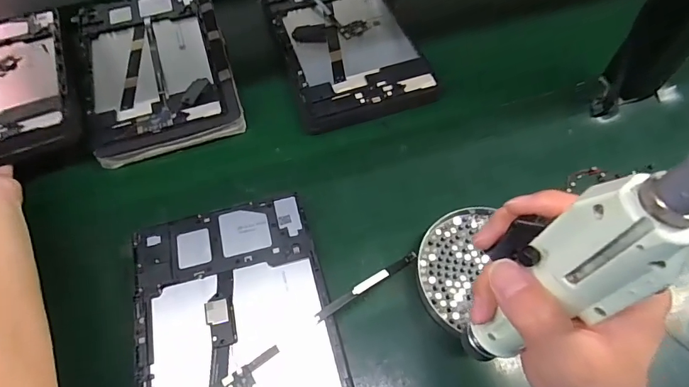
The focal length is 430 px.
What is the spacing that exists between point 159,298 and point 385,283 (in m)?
0.185

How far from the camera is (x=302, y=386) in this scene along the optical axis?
12.15 inches

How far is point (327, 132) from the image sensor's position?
1.486 feet

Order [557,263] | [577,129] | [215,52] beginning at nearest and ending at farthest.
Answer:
1. [557,263]
2. [577,129]
3. [215,52]

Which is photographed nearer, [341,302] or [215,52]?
[341,302]

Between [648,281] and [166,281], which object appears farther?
[166,281]

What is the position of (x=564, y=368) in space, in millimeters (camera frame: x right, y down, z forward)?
(93, 74, 188)

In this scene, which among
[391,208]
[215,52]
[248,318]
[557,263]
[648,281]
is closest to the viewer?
[648,281]

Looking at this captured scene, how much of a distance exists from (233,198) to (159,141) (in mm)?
118

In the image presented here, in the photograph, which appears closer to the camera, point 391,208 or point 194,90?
point 391,208

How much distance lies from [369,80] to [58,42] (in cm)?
36.4

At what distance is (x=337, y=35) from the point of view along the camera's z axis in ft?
1.662

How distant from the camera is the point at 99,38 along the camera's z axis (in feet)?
1.685

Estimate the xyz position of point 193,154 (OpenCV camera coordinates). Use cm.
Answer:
(-15.9, -4.1, 44.0)

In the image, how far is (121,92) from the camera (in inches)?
18.34

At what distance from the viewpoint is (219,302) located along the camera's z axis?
1.100ft

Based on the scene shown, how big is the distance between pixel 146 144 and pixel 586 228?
1.338ft

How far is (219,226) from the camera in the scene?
369 millimetres

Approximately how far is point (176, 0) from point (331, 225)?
0.386m

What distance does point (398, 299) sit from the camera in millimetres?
355

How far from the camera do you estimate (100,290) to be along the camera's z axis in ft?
1.109

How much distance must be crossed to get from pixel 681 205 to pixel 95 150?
0.464 meters

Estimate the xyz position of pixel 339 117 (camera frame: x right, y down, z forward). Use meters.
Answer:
(-0.006, -0.082, 0.452)
